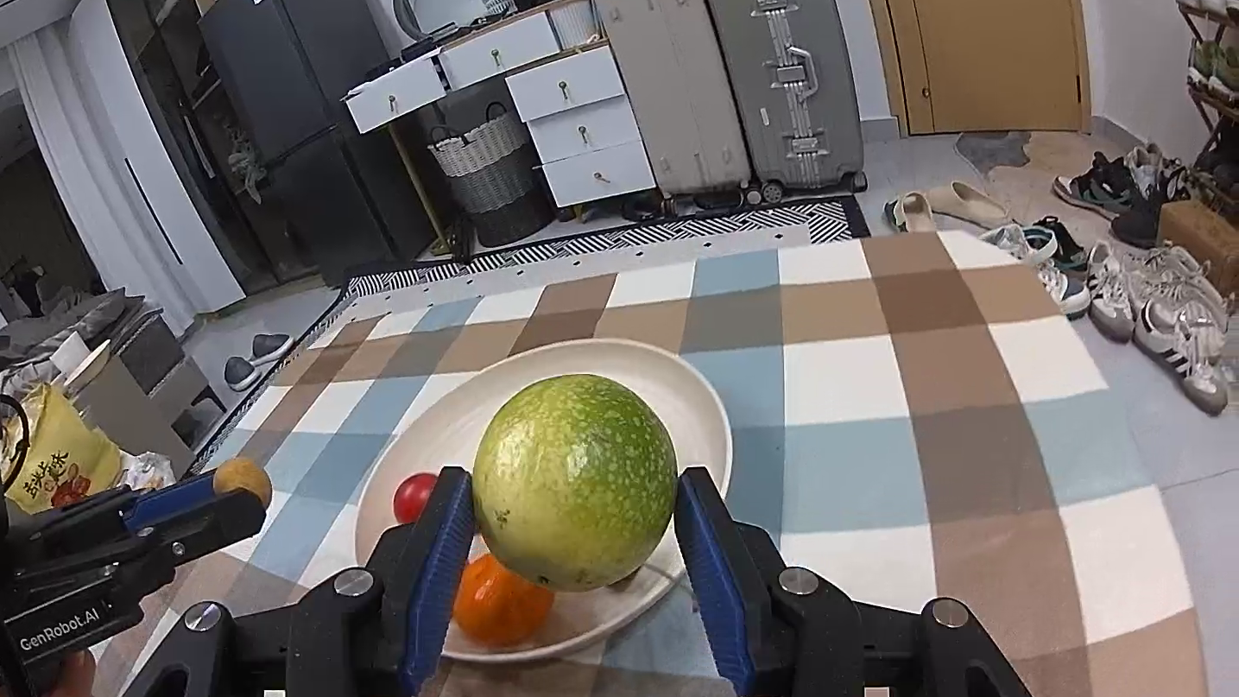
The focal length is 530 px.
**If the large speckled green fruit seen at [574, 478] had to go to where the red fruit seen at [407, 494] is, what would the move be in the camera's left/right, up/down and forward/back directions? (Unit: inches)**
left 3.3; down 1.8; forward 5.5

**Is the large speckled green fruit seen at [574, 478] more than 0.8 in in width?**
Yes.

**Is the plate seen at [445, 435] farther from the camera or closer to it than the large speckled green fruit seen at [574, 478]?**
farther

